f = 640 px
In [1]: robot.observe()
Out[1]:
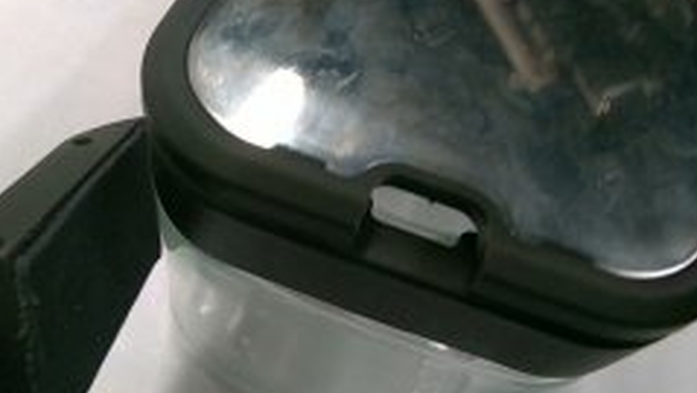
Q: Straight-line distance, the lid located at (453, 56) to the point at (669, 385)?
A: About 124 millimeters apart.
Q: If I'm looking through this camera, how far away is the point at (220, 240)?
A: The depth is 68 millimeters.
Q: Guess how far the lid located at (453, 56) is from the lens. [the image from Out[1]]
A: Around 73 millimeters.
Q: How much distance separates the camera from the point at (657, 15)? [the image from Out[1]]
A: It's about 82 millimeters away.
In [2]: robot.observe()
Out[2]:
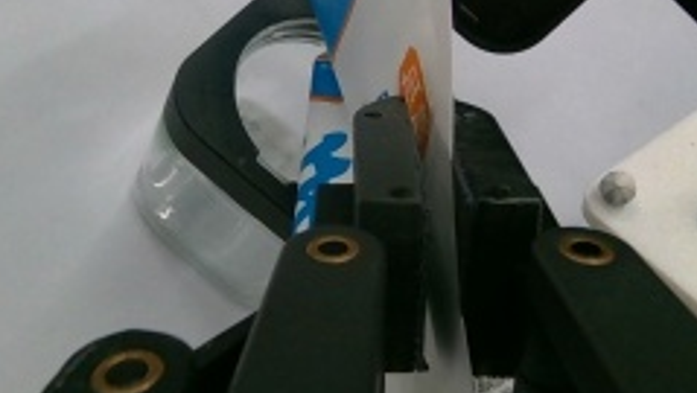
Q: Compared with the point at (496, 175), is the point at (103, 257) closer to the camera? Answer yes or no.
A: no
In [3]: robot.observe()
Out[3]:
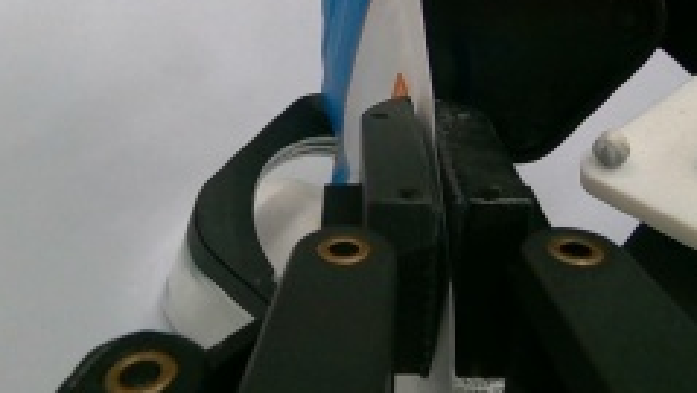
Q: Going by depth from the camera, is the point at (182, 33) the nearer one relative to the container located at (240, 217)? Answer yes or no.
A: no
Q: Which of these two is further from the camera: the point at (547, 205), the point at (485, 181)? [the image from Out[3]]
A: I'd go with the point at (547, 205).
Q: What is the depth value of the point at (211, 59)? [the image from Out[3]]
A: That's 298 millimeters.
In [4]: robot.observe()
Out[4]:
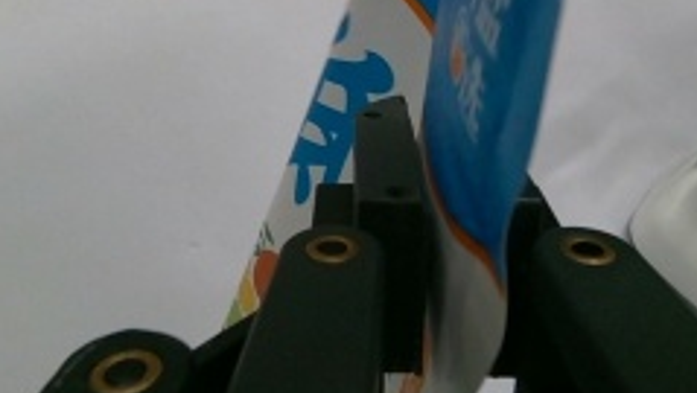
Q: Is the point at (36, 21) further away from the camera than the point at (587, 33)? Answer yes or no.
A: no
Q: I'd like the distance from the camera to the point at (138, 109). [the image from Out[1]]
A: That's 169 millimeters.
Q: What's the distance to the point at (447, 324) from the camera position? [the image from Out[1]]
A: About 68 millimeters from the camera.
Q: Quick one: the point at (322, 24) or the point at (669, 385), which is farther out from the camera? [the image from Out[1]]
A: The point at (669, 385) is more distant.
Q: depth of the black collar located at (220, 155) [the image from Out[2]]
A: Estimated at 159 millimeters.
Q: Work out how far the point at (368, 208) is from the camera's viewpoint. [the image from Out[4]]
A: It's about 82 millimeters away.
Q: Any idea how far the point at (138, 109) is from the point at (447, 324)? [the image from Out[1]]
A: I'd say 127 millimeters.
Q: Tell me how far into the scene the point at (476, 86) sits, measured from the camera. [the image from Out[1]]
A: I'd say 71 millimeters.
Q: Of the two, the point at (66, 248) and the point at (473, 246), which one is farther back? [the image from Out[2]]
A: My answer is the point at (66, 248).
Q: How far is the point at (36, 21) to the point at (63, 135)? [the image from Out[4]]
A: They're about 59 millimeters apart.
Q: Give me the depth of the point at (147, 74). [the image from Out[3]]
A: It's about 282 millimeters away.
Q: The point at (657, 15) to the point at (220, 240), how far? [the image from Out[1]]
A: The distance is about 64 millimeters.
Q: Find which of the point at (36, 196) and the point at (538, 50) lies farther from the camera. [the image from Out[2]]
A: The point at (538, 50), by depth.
